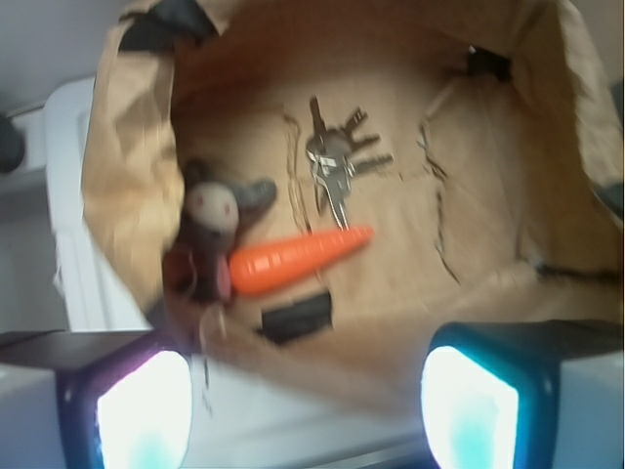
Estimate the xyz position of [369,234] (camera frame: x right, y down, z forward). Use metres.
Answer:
(0.047, -0.003, 0.208)

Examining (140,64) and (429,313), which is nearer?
(140,64)

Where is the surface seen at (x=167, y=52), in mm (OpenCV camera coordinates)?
(-48, -69, 115)

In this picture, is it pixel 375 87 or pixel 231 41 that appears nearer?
pixel 231 41

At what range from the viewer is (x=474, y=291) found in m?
0.23

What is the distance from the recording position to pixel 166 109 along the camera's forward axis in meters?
0.12

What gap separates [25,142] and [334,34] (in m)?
0.24

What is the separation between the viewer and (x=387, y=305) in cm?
22.7

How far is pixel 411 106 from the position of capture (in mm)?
237

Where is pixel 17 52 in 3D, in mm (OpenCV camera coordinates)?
(-196, -131, 199)

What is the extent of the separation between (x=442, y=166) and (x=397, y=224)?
0.06 m

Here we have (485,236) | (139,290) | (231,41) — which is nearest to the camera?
(139,290)

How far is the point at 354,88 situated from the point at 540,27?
0.394 ft

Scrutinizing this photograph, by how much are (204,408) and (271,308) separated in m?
0.08

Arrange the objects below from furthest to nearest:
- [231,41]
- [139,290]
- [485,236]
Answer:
[485,236]
[231,41]
[139,290]

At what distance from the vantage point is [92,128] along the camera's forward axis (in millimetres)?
116

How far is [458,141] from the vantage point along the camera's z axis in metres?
0.23

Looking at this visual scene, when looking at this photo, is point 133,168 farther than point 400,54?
No

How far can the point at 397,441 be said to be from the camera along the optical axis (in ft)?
0.72

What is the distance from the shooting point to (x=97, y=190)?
0.399ft

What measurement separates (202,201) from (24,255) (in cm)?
16.0

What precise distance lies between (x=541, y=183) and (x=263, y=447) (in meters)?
0.27

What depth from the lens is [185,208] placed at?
17.7 cm
